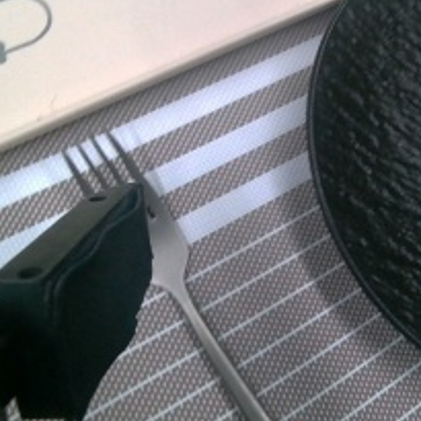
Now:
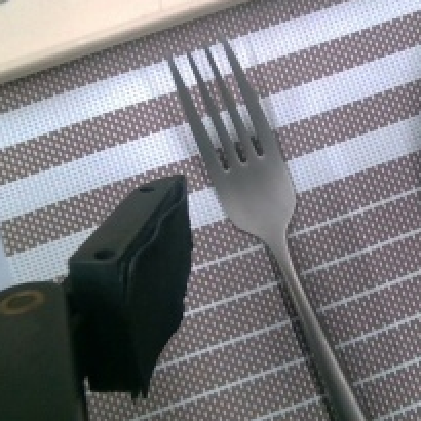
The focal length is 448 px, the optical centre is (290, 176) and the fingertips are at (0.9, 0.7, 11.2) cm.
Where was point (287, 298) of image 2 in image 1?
[192, 332]
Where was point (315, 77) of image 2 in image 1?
[191, 148]
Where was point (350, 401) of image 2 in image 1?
[257, 410]
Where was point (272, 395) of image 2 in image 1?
[190, 419]
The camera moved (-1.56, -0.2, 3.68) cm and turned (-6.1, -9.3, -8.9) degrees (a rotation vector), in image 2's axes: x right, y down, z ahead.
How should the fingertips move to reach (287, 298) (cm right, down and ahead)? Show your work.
Match in image 1: (192, 332)
Lens distortion: small
Corrected for the turn = (192, 332) rotated by (6.1, 9.3, 8.9) degrees = (250, 267)
Disparity in x = 250 - 287 = -37 px
Pixels from centre = 250 - 290 = -40 px
Depth = (focal length * move right - pixels from centre * move ahead) / disparity = (448 * (-1.56) - (-40) * 3.68) / (-37) = (-698.88 - (-147.2)) / (-37) = -551.68 / (-37) = 14.9 cm
Right of the camera = (x - centre x) * depth / focal length = (287 - 290) * 14.9 / 448 = -0.1 cm
Down from the camera = (y - centre y) * depth / focal length = (298 - 176) * 14.9 / 448 = 4.1 cm
Offset = (right, down, depth) - fingertips = (-0.1, 4.1, 14.9) - (0.9, 0.7, 11.2) = (-1.0, 3.4, 3.7) cm
If I closed now, would that point be between the fingertips? no
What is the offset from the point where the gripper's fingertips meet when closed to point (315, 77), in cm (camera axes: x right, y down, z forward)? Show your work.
Match in image 1: (191, 148)
Lens distortion: small
Corrected for the turn = (191, 148) rotated by (6.1, 9.3, 8.9) degrees = (273, 91)
Disparity in x = 273 - 315 = -42 px
Pixels from centre = 273 - 290 = -17 px
Depth = (focal length * move right - pixels from centre * move ahead) / disparity = (448 * (-1.56) - (-17) * 3.68) / (-42) = (-698.88 - (-62.56)) / (-42) = -636.32 / (-42) = 15.2 cm
Right of the camera = (x - centre x) * depth / focal length = (315 - 290) * 15.2 / 448 = 0.8 cm
Down from the camera = (y - centre y) * depth / focal length = (77 - 176) * 15.2 / 448 = -3.4 cm
Offset = (right, down, depth) - fingertips = (0.8, -3.4, 15.2) - (0.9, 0.7, 11.2) = (-0.1, -4.1, 4.0) cm
If I closed now, would that point be between the fingertips? no
